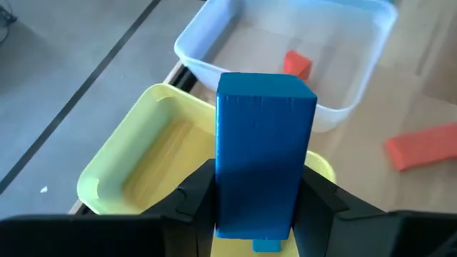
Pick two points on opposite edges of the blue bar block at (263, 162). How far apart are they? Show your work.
True span ≈ 2.8 cm
Endpoints: (215, 160), (304, 164)
Span in the image = √((304 − 215)² + (164 − 160)²) = 89 px
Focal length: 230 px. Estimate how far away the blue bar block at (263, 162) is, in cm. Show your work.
Distance = focal length × true span / span in the image = 230 × 2.8 / 89 = 7.2 cm
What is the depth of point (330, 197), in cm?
6.9
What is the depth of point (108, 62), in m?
1.608
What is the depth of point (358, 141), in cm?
22.8
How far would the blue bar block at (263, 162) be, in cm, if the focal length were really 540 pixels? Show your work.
Distance = focal length × true span / span in the image = 540 × 2.8 / 89 = 17.0 cm
